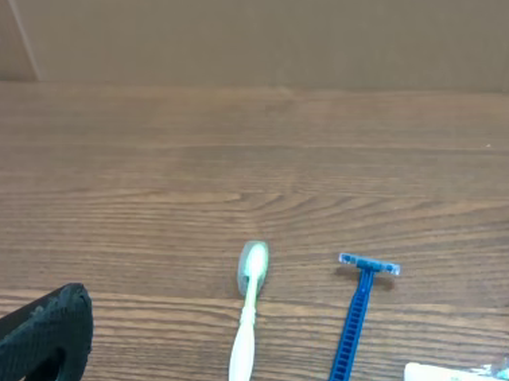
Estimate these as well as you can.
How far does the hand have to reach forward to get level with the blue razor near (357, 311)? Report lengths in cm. 14.0 cm
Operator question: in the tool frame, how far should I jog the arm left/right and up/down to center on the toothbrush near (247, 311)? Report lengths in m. 0.039 m left, 0.138 m down
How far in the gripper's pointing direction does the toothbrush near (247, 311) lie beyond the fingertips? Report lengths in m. 0.131 m
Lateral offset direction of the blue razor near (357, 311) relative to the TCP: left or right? right
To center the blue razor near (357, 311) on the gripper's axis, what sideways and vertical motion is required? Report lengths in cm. 3.1 cm right, 14.7 cm down
